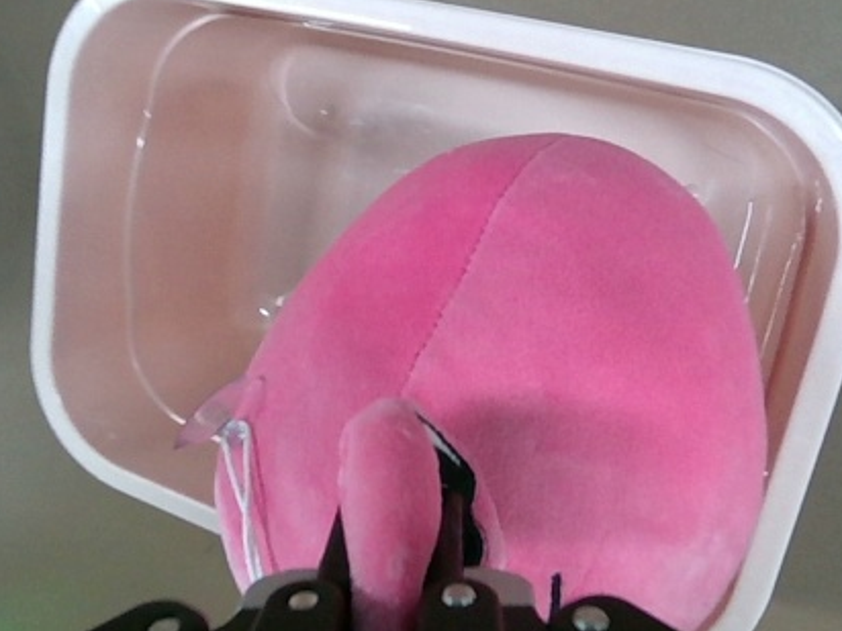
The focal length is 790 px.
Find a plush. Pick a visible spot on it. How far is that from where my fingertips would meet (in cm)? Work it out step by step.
Where the fingertips would meet: pixel (400, 534), depth: about 16.4 cm
Plush: pixel (536, 295), depth: about 18.9 cm
Forward = object depth - fingertip depth = 18.9 - 16.4 = 2.5 cm
Right of the fingertips: about 3.1 cm
Down from the fingertips: about -4.8 cm
Straight-line distance = sqrt(forward^2 + right^2 + down^2) = sqrt(2.5^2 + 3.1^2 + (-4.8)^2) = 6.2 cm
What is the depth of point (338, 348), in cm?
18.6
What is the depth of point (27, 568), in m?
0.60
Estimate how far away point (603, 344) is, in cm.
18.6
